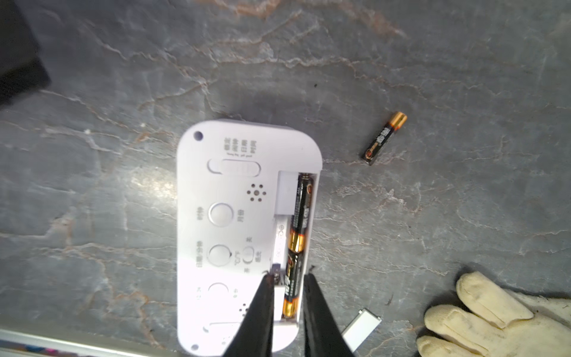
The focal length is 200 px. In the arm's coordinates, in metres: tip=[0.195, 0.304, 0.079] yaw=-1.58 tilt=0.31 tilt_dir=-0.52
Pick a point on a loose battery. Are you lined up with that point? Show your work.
Loose battery: at (384, 137)
Going straight down, the gripper lands at: (282, 256)
Gap right in the image ≈ 0.082 m
Gap up in the image ≈ 0.064 m
Image right, in the arm's axes = (cos(yaw), sin(yaw)) = (cos(-1.58), sin(-1.58)) = (-0.009, -1.000)
Image up, in the arm's axes = (-sin(yaw), cos(yaw)) = (1.000, -0.009)
Move = gap right * image right + gap up * image up = 0.082 * (-0.009, -1.000) + 0.064 * (1.000, -0.009) = (0.063, -0.083) m
New position = tip + move = (0.195, 0.304) + (0.063, -0.083) = (0.258, 0.221) m
Distance to move = sqrt(0.063^2 + (-0.083)^2) = 0.104 m
Lined up (within 0.02 m)? 0.104 >= 0.02, so no
